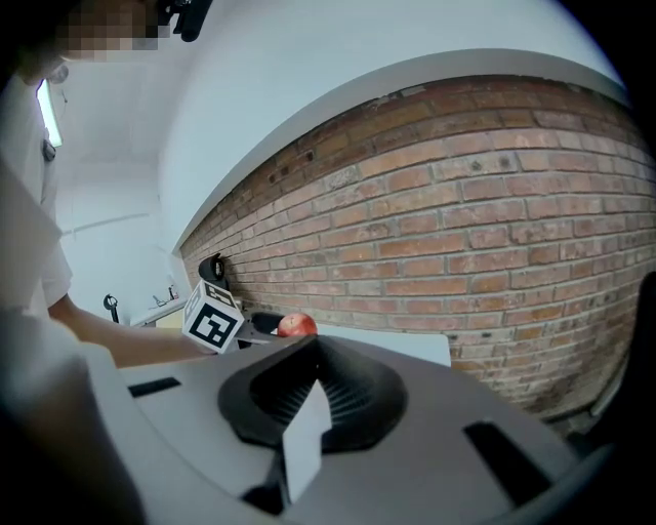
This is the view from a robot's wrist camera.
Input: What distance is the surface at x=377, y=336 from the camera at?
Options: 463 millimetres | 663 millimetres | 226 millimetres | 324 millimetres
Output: 463 millimetres
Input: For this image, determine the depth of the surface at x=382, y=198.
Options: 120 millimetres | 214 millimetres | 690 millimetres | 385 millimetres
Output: 385 millimetres
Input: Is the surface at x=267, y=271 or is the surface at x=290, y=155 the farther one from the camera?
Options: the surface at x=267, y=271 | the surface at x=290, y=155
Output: the surface at x=267, y=271
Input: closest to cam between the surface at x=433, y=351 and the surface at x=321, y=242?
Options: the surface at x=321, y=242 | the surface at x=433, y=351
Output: the surface at x=433, y=351
